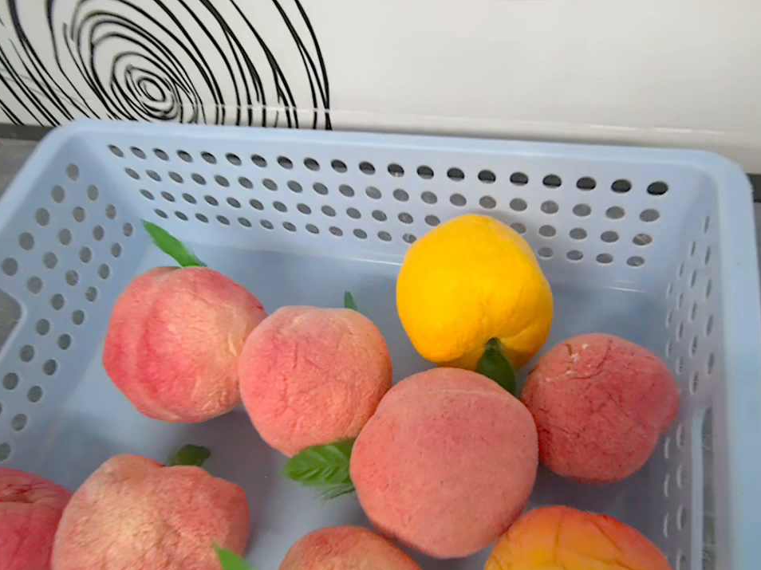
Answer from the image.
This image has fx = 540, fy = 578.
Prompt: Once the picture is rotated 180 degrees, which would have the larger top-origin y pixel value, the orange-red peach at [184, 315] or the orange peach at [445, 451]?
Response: the orange-red peach

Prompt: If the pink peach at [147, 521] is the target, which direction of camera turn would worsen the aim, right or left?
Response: right

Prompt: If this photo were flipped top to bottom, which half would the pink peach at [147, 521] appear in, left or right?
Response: left

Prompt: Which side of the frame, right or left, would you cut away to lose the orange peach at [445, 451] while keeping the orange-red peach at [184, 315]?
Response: right

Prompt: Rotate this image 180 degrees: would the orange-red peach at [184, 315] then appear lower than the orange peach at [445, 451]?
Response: yes

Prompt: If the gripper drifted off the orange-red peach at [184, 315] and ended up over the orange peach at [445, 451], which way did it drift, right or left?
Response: right

